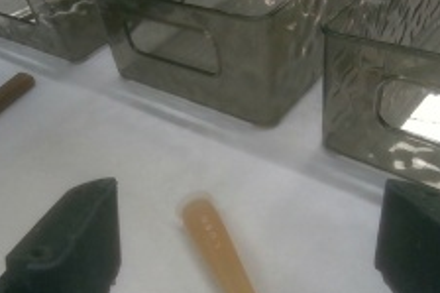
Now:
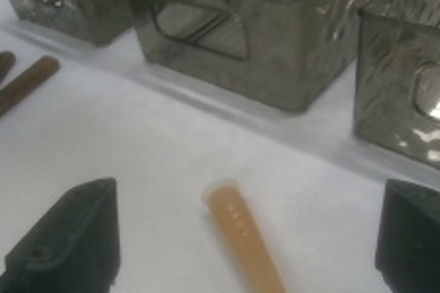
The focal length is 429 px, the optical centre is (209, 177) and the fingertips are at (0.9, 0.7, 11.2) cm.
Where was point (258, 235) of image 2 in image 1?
[231, 246]
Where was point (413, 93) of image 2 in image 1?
[376, 106]
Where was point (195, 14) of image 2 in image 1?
[168, 31]
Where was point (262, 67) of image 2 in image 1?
[233, 82]
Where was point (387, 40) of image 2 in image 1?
[352, 56]
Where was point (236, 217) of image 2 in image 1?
[209, 229]
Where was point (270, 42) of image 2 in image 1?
[240, 58]
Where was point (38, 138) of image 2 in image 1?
[13, 154]
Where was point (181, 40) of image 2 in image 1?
[155, 56]
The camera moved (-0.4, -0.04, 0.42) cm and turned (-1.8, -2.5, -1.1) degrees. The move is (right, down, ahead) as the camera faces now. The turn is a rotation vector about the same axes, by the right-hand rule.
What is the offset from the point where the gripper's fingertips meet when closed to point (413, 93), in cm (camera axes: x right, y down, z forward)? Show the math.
In image 1: (376, 106)
Lens distortion: small, but there's too little parallax to triangulate reliably
Depth by eye ≈ 20.4 cm
Right of the camera = (x - centre x) · depth / focal length = (413 - 209) · 20.4 / 429 = 9.7 cm
Down from the camera = (y - centre y) · depth / focal length = (93 - 177) · 20.4 / 429 = -4.0 cm
Offset = (right, down, depth) - fingertips = (9.7, -4.0, 20.4) - (0.9, 0.7, 11.2) = (8.8, -4.7, 9.2) cm
If I closed now, would that point be between the fingertips? no
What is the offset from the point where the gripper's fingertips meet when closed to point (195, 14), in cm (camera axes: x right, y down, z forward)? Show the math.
In image 1: (168, 31)
Lens distortion: small
Corrected for the turn = (168, 31) rotated by (1.8, 2.5, 1.1) degrees = (189, 16)
Parallax in x = 189 - 195 = -6 px, too small to triangulate
Depth by eye ≈ 28.6 cm
Right of the camera = (x - centre x) · depth / focal length = (195 - 209) · 28.6 / 429 = -0.9 cm
Down from the camera = (y - centre y) · depth / focal length = (14 - 177) · 28.6 / 429 = -10.9 cm
Offset = (right, down, depth) - fingertips = (-0.9, -10.9, 28.6) - (0.9, 0.7, 11.2) = (-1.8, -11.6, 17.4) cm
If I closed now, would that point be between the fingertips? no
